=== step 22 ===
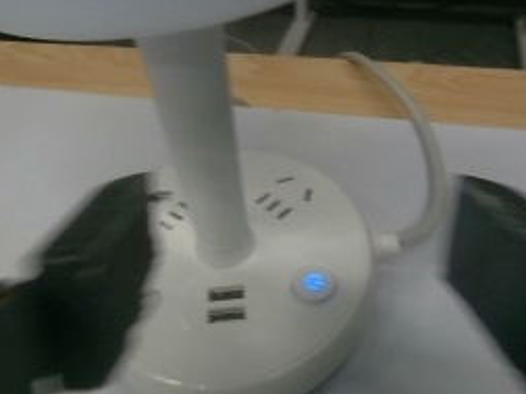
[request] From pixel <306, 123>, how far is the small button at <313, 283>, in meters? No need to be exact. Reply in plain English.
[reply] The segment joining pixel <306, 123> and the small button at <313, 283> has a length of 0.14 metres.
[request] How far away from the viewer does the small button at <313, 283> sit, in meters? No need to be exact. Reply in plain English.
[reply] From the viewpoint of this photo, the small button at <313, 283> is 0.17 metres away.
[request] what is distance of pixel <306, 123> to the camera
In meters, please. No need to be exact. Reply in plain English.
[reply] The z-distance from the camera to pixel <306, 123> is 0.28 metres.
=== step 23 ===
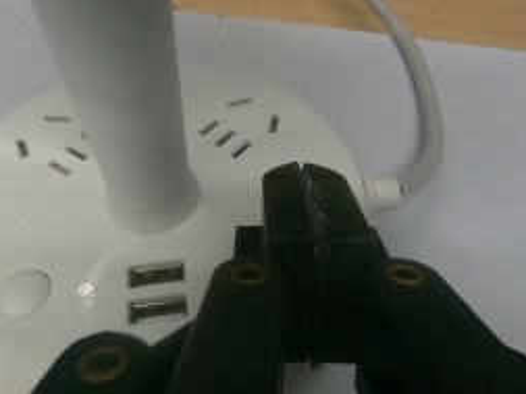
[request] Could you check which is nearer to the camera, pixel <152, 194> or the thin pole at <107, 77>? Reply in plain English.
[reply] Comparing pixel <152, 194> and the thin pole at <107, 77>, the smaller distance from the camera belongs to the thin pole at <107, 77>.
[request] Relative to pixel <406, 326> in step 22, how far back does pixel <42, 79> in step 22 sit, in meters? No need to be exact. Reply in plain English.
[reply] The depth of pixel <42, 79> in step 22 exceeds that of pixel <406, 326> in step 22 by 0.19 metres.
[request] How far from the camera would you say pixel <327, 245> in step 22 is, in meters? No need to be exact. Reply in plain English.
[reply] The camera is separated from pixel <327, 245> in step 22 by 0.18 metres.
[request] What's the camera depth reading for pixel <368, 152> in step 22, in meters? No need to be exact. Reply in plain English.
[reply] The distance between the lens and pixel <368, 152> in step 22 is 0.26 metres.
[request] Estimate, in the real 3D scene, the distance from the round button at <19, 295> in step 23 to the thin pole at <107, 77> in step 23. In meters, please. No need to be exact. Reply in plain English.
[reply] As the crow flies, the round button at <19, 295> in step 23 to the thin pole at <107, 77> in step 23 is 0.06 metres.
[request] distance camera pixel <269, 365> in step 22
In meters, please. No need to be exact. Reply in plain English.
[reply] Seen from the camera, pixel <269, 365> in step 22 lies at a depth of 0.15 metres.
